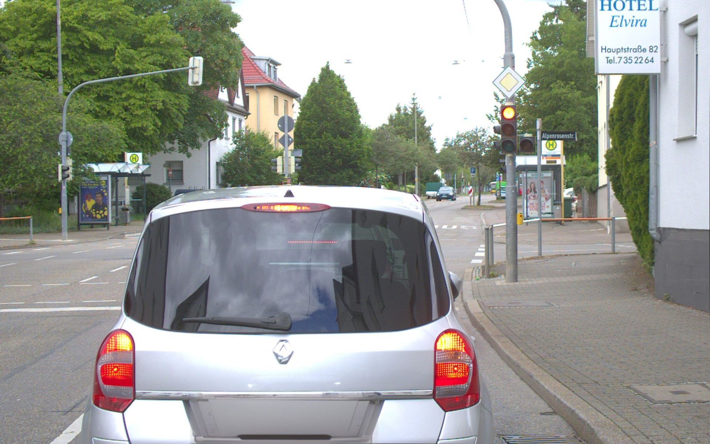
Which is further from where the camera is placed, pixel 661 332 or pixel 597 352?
pixel 661 332

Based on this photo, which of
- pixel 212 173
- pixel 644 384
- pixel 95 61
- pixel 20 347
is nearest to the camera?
pixel 644 384

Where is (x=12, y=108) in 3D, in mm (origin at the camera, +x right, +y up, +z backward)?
(-13420, 4281, -49961)

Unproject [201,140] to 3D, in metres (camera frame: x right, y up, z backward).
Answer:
(-8.22, 4.19, -68.79)

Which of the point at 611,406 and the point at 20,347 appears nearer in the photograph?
the point at 611,406

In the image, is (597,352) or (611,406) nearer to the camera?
(611,406)

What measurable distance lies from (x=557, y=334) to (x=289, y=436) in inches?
347

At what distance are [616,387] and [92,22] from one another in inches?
2314

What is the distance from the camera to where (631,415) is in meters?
8.38

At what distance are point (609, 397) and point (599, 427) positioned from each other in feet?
3.63

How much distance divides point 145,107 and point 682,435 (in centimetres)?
5558

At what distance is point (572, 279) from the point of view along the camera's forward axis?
21635 millimetres

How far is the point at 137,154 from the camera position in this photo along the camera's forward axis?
58.7m

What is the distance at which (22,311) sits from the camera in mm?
17351

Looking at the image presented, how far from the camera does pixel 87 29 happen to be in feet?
214

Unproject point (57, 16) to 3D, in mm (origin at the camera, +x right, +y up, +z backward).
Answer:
(-14551, 9853, -62568)

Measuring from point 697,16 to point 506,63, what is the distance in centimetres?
622

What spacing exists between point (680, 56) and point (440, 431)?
1219 cm

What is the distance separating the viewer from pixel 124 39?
208 feet

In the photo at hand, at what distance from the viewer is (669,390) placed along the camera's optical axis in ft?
30.6

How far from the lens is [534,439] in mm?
8193

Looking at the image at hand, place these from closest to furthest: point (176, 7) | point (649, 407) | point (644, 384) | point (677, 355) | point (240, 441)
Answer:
point (240, 441), point (649, 407), point (644, 384), point (677, 355), point (176, 7)

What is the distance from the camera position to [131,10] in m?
63.4
